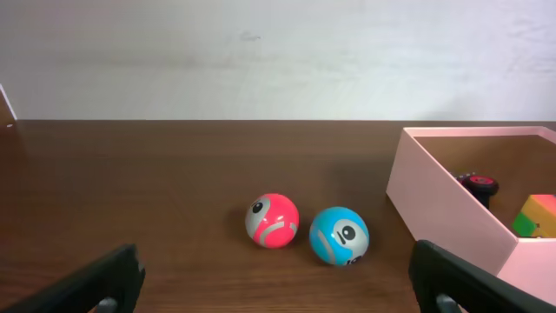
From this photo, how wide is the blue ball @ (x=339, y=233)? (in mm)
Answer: Approximately 57 millimetres
